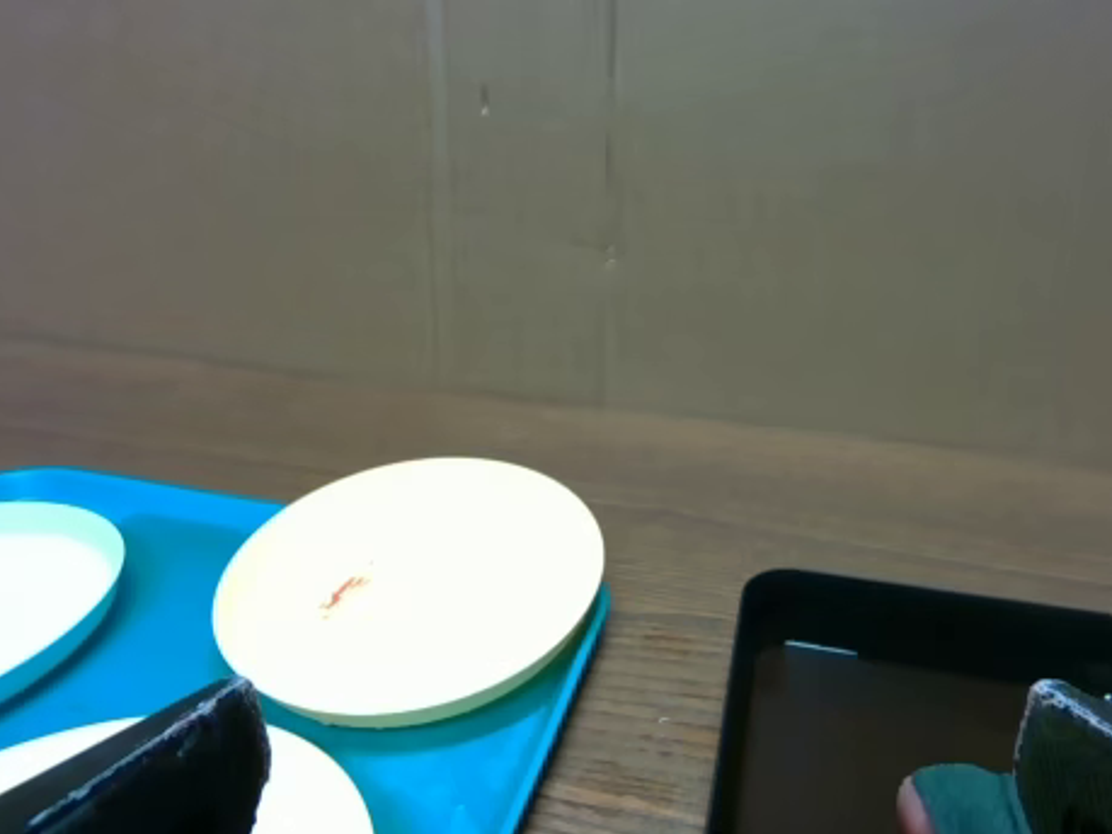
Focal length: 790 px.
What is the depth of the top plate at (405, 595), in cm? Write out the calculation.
Physical size ≈ 18.1 cm
Opposite edges: (217, 635), (602, 550)
Size in the image = sqrt((602 - 217)^2 + (635 - 550)^2) = 394 px
Depth = focal length * physical size / size in the image = 790 * 18.1 / 394 = 36.3 cm
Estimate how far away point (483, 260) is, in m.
0.643
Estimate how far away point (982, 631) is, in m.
0.363
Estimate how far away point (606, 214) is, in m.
0.606
